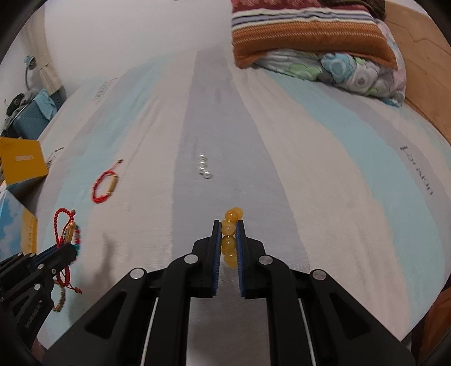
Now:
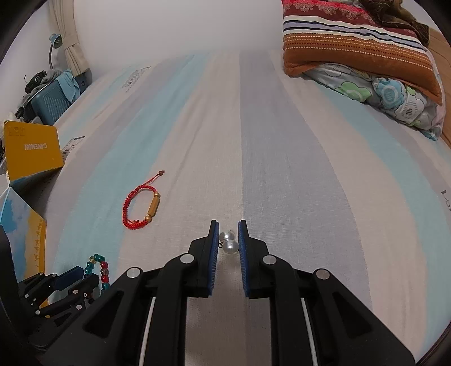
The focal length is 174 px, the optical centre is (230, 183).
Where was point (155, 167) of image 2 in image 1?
[116, 158]
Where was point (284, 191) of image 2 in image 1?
[210, 158]
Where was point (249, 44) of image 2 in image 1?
[205, 44]
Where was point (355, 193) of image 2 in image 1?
[281, 153]
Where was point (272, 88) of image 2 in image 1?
[220, 81]
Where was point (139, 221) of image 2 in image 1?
[103, 196]
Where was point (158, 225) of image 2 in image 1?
[115, 196]
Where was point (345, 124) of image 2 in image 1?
[285, 100]
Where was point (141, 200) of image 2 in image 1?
[105, 182]
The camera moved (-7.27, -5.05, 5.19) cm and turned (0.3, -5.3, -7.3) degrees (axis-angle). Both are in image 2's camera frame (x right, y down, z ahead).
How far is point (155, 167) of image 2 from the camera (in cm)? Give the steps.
Match in image 1: (116, 158)
Lens distortion: too large to triangulate
Depth by eye ~ 26.4 cm
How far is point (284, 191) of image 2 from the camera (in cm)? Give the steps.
Match in image 1: (210, 158)
Lens distortion: small
Without the rotation = (210, 158) rotated by (-0.3, 5.3, 7.3) degrees = (229, 158)
Disparity in x = 229 - 284 = -55 px
Pixels from centre = 229 - 230 = -1 px
Depth = (focal length * move right - pixels from centre * move ahead) / disparity = (174 * (-7.27) - (-1) * 5.19) / (-55) = (-1264.98 - (-5.19)) / (-55) = -1259.79 / (-55) = 22.9 cm
